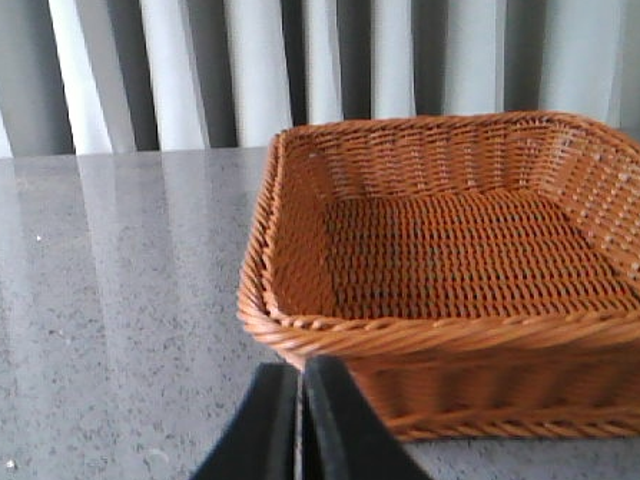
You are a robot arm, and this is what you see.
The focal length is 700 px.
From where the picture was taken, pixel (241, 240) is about 521 millimeters away.
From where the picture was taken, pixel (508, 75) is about 773 millimeters away.
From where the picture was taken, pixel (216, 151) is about 763 millimeters away.
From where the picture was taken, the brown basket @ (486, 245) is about 462 millimeters away.
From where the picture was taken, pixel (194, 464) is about 296 millimeters away.
